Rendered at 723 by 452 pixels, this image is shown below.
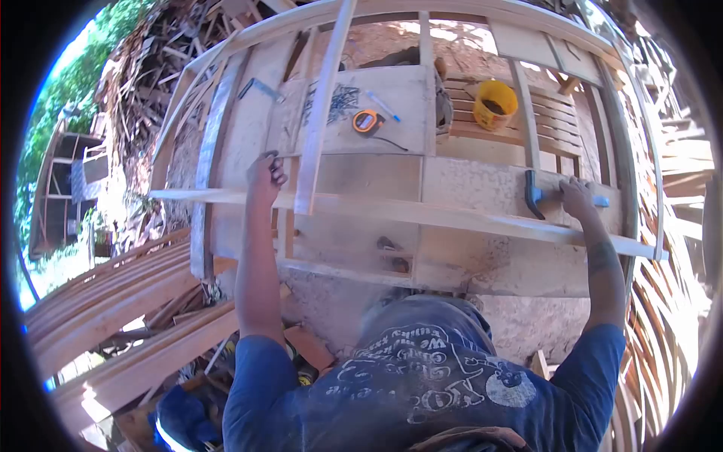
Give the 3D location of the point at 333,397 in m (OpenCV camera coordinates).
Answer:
(-0.036, 0.169, 0.192)

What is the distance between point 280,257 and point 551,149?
124.5 centimetres

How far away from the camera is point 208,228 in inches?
28.97

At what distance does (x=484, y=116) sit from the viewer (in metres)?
0.73

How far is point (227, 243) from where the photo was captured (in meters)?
0.75

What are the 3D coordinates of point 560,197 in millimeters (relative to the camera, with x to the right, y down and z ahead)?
(530, -99, 468)

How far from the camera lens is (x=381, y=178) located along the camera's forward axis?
1.26 meters

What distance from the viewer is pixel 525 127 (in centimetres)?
51.1

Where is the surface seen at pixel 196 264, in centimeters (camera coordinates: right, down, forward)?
(-70.0, 12.7, 74.9)

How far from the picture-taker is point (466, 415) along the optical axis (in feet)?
0.50

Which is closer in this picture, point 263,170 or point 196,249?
point 263,170

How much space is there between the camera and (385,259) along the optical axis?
1351 millimetres

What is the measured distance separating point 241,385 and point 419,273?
18.62 inches

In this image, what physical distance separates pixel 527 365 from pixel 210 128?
7.695 ft

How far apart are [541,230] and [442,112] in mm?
645

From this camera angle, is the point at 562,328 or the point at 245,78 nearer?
the point at 245,78

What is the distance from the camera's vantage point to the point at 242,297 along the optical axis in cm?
33.3

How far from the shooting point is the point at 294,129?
651 mm

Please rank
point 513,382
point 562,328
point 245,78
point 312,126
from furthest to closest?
point 562,328, point 245,78, point 312,126, point 513,382

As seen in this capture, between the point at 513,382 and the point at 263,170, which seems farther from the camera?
the point at 263,170

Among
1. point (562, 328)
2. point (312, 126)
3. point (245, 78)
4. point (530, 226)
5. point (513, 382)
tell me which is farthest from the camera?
point (562, 328)

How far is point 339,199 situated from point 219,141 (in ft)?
2.67

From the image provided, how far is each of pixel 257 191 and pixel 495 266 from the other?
1.863ft
